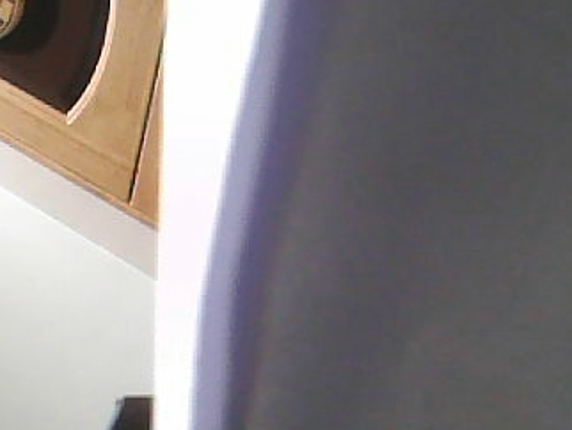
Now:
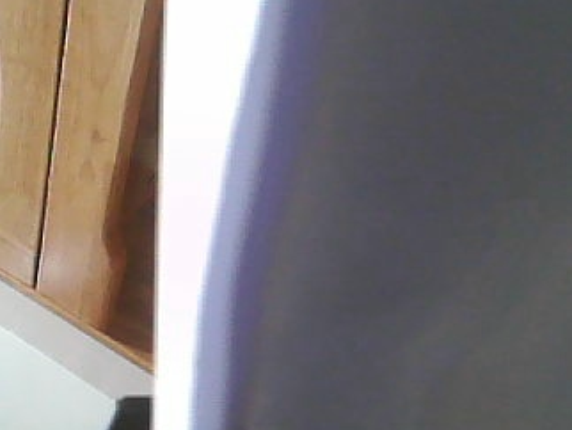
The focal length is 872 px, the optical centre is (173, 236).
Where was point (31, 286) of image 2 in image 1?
[125, 201]
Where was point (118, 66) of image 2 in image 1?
out of view
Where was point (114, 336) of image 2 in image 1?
hidden
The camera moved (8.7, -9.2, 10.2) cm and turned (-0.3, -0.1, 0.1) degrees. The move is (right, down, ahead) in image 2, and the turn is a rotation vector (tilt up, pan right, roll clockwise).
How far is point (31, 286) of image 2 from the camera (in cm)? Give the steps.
In image 1: (125, 201)
Lens distortion: small
Without the rotation = (125, 201) rotated by (0.3, 0.1, -0.1) degrees = (126, 197)
Shift in x = 126 - 31 = 95 px
Pixels from centre = 126 - 173 = -47 px
Depth = (focal length * move right - pixels from centre * move ahead) / shift = (872 * 8.7 - (-47) * 10.2) / 95 = (7586.4 - (-479.4)) / 95 = 8065.8 / 95 = 84.9 cm
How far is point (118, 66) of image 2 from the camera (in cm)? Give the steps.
In image 1: out of view, so can't triangulate
Depth by eye ≈ 63.1 cm
